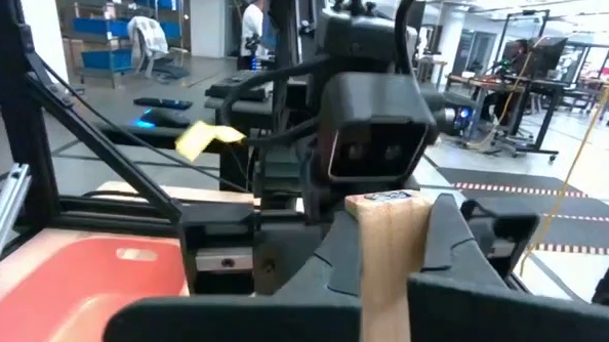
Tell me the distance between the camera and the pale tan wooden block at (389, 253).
Around 0.10 meters.
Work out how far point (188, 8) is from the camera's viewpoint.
Around 4.37 meters.
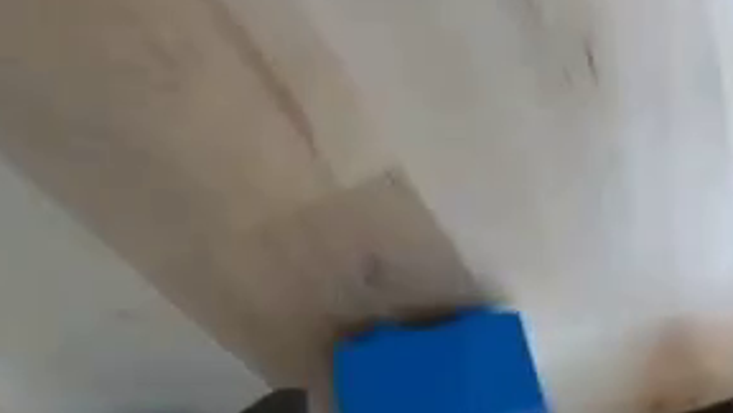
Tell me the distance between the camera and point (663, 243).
Around 0.13 meters.
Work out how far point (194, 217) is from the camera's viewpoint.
Around 0.12 meters.
